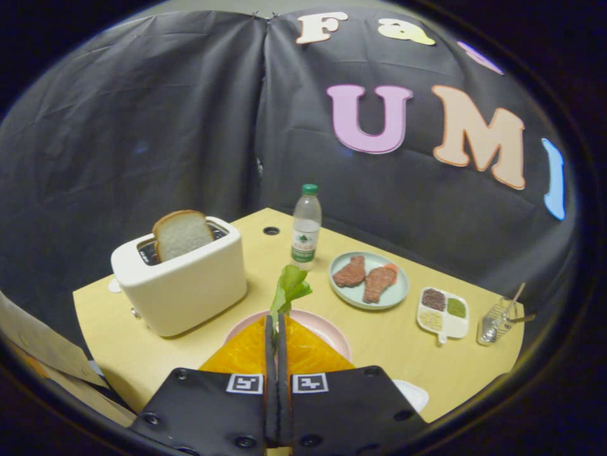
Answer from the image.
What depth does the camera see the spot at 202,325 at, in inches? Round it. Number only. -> 12
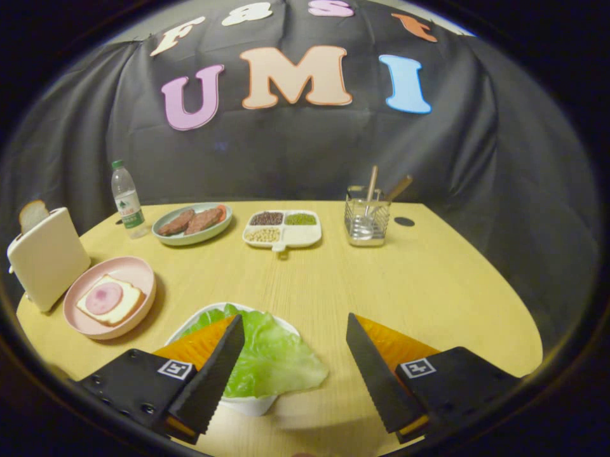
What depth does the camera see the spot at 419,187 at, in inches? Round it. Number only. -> 25
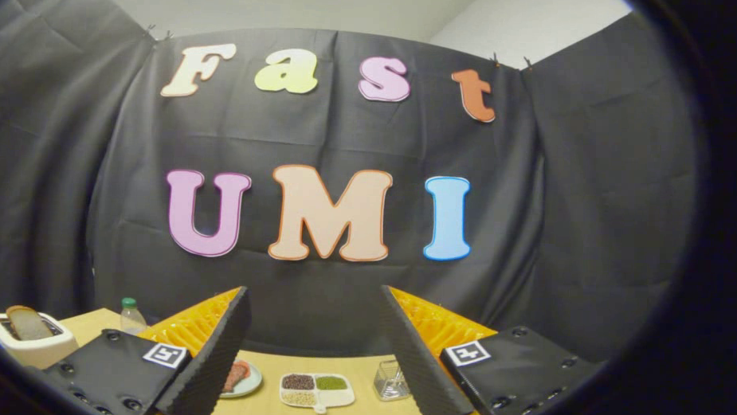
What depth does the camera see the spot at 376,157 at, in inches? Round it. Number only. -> 32
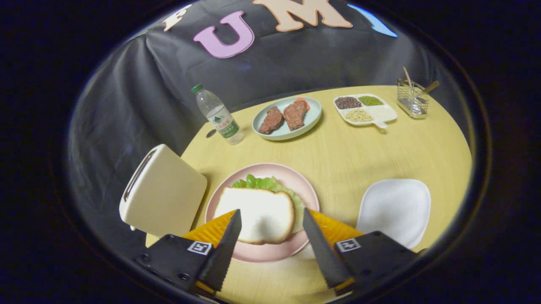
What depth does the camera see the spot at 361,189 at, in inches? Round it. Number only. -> 8
